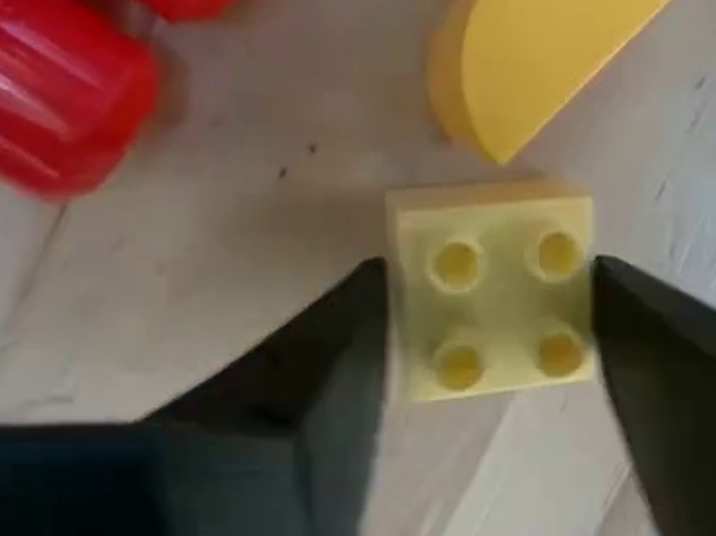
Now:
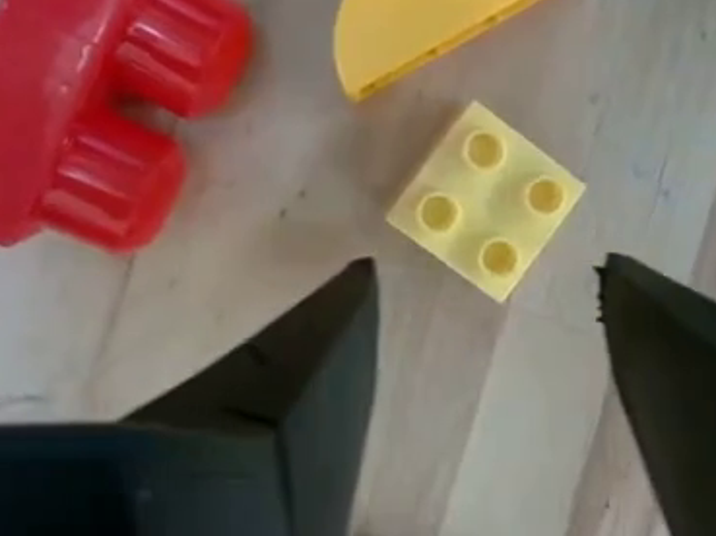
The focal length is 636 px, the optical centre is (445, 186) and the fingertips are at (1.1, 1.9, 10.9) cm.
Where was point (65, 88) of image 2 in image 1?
out of view
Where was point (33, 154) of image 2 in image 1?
out of view
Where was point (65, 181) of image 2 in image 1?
out of view
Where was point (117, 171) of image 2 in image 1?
[55, 81]
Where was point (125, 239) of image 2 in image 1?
[57, 180]
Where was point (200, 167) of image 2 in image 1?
[177, 93]
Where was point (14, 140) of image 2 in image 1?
out of view
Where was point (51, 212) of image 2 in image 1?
out of view
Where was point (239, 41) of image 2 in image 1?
out of view
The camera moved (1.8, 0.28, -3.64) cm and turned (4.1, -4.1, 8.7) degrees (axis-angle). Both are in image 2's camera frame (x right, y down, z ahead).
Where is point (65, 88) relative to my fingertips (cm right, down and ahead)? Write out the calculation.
Same point in image 1: out of view, so can't triangulate
Depth by eye ≈ 11.2 cm
Right of the camera = (x - centre x) × depth / focal length = (65 - 445) × 11.2 / 636 = -6.7 cm
Down from the camera = (y - centre y) × depth / focal length = (88 - 186) × 11.2 / 636 = -1.7 cm
From the fingertips = (right, down, depth) - fingertips = (-6.7, -1.7, 11.2) - (1.1, 1.9, 10.9) = (-7.8, -3.6, 0.3) cm
Between the fingers? no
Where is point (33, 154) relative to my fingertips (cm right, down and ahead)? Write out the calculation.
Same point in image 1: out of view, so can't triangulate
Depth by eye ≈ 11.2 cm
Right of the camera = (x - centre x) × depth / focal length = (33 - 445) × 11.2 / 636 = -7.3 cm
Down from the camera = (y - centre y) × depth / focal length = (154 - 186) × 11.2 / 636 = -0.6 cm
From the fingertips = (right, down, depth) - fingertips = (-7.3, -0.6, 11.2) - (1.1, 1.9, 10.9) = (-8.4, -2.5, 0.3) cm
Between the fingers? no
